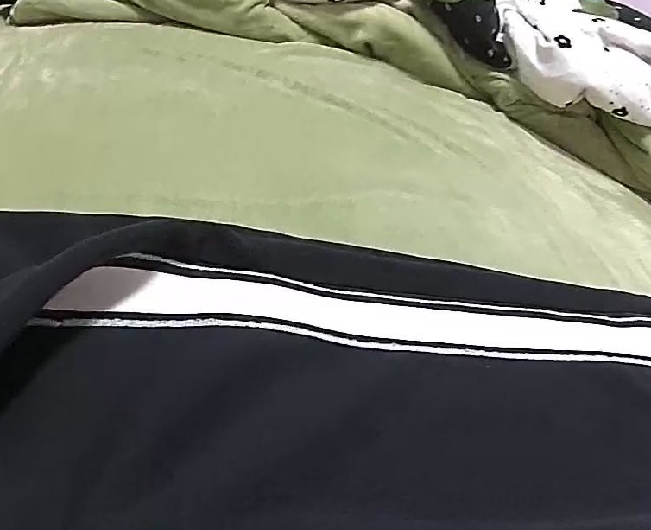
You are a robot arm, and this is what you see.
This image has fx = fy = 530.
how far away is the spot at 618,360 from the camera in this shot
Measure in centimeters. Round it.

35 cm.

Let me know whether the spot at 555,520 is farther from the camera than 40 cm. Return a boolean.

False

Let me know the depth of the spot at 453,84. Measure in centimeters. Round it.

81 cm.

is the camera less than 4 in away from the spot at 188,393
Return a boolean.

False

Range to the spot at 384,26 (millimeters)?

758 mm.

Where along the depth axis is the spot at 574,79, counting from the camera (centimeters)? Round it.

70 cm.

